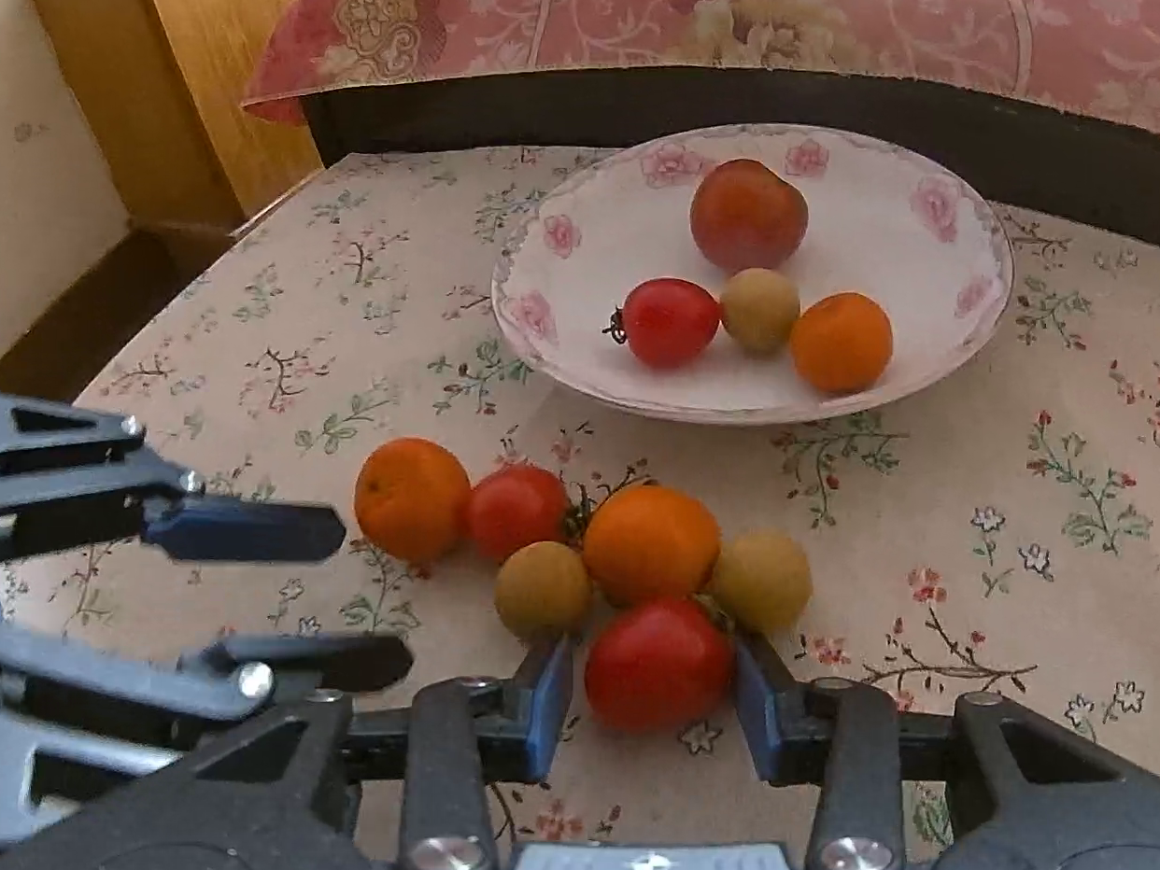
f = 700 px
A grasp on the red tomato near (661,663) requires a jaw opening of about 3.2cm.
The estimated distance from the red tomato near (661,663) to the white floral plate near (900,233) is 20.1cm.
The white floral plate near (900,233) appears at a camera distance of 24.9cm.
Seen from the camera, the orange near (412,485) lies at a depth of 18.8cm.
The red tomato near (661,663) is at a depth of 13.6cm.
